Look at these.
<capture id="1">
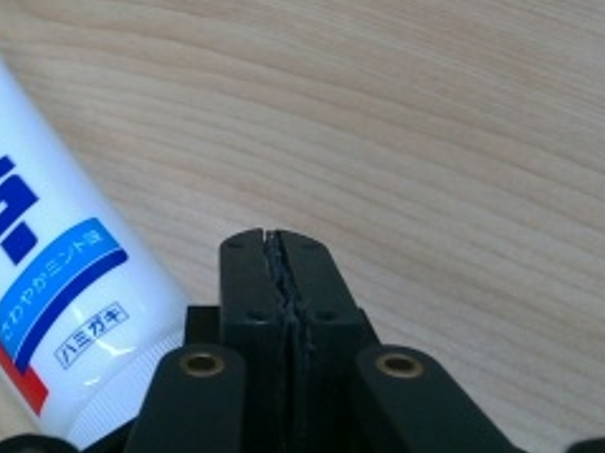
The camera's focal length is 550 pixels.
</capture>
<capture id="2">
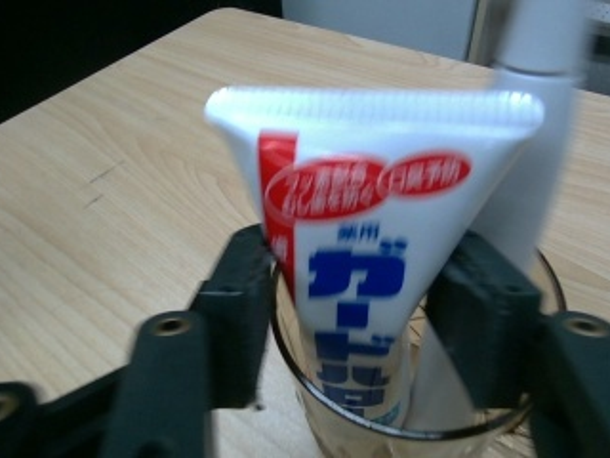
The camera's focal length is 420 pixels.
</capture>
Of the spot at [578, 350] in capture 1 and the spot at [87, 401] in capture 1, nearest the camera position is the spot at [87, 401] in capture 1.
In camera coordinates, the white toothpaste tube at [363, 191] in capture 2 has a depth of 6.9 centimetres.
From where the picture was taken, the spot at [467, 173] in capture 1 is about 16.3 centimetres away.
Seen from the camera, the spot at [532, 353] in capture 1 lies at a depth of 14.1 centimetres.
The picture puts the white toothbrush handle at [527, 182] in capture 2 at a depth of 9.5 centimetres.
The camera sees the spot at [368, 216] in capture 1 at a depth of 15.5 centimetres.
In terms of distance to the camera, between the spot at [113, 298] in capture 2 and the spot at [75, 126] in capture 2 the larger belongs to the spot at [75, 126] in capture 2.
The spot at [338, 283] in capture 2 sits 8.0 centimetres from the camera.
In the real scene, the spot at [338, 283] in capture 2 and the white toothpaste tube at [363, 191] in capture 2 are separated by 2.0 centimetres, point to point.
